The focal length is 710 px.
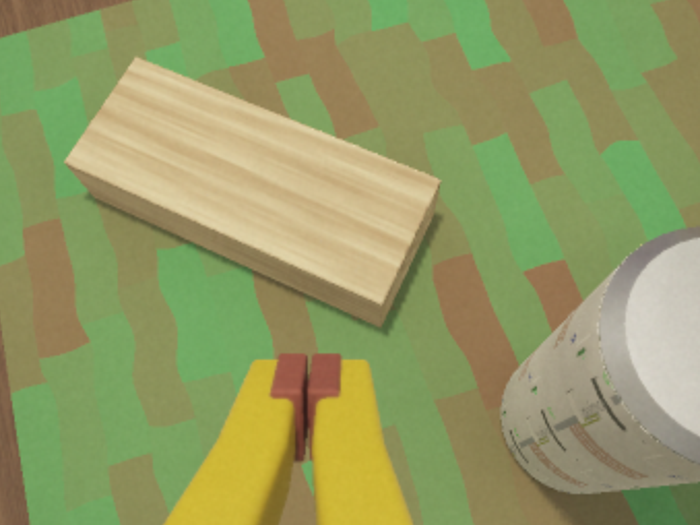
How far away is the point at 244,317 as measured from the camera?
11.48 inches

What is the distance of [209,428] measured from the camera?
27.7 cm

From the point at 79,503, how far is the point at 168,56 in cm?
20.0

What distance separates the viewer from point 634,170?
308 millimetres

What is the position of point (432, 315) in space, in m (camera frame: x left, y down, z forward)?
(-0.033, 0.021, 0.290)

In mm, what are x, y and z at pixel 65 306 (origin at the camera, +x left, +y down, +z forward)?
(119, 18, 295)

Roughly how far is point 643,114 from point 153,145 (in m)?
0.213

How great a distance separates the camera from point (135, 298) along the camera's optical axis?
0.970ft

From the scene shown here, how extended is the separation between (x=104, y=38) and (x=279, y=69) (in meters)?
0.089

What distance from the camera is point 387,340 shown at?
0.941 ft

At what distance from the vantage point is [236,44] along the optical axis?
0.336m

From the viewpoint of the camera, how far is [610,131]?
1.034 ft

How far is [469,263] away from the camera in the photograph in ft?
0.973

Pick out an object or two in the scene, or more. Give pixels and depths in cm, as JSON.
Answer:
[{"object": "can", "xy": [688, 371], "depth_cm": 14.6}, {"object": "block", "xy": [257, 189], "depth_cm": 27.3}]
